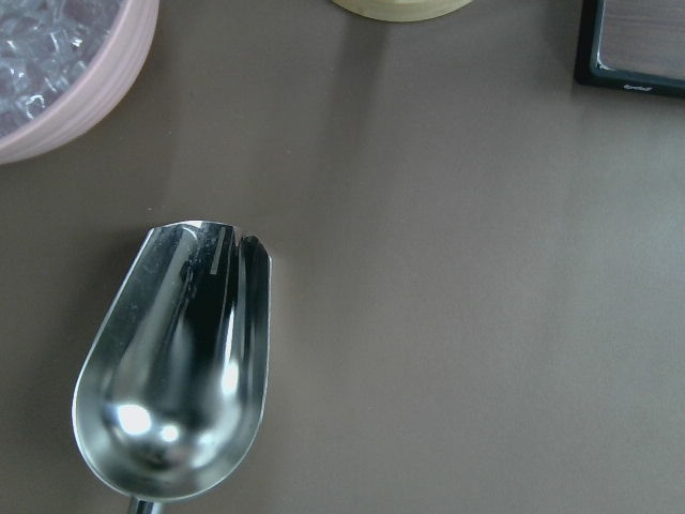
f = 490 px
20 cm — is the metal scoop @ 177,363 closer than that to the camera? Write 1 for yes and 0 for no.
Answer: 0
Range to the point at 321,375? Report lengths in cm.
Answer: 29.7
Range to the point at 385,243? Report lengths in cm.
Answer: 29.7
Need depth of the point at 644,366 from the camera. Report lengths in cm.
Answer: 29.8
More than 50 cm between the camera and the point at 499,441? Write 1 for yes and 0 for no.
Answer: 0
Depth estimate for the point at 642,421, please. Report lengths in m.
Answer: 0.298
